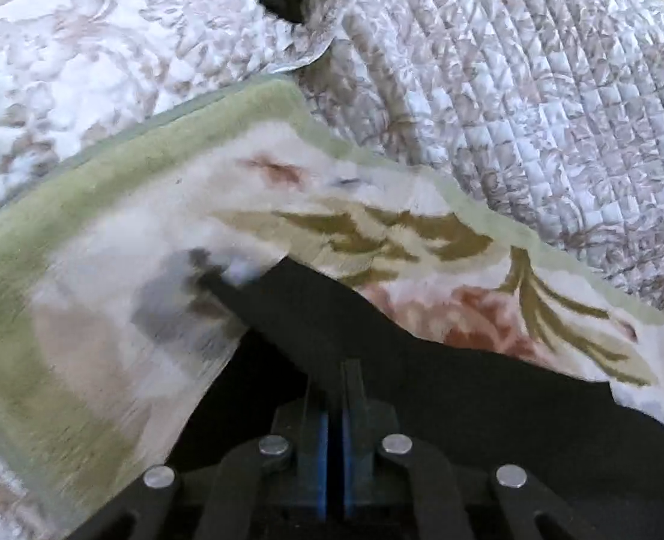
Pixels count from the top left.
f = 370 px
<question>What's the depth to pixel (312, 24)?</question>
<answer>About 41.0 centimetres</answer>
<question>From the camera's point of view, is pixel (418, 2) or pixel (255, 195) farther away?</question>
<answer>Pixel (418, 2)</answer>
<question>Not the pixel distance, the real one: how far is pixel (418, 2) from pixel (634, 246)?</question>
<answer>About 49.2 centimetres</answer>
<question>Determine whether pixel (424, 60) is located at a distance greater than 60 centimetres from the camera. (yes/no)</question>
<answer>No</answer>
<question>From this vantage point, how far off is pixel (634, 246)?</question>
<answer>About 44.3 centimetres</answer>
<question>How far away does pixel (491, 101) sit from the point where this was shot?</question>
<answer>About 42.7 centimetres</answer>
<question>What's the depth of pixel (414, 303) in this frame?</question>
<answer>About 30.6 centimetres</answer>
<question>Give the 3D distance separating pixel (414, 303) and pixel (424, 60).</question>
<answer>About 33.1 centimetres</answer>
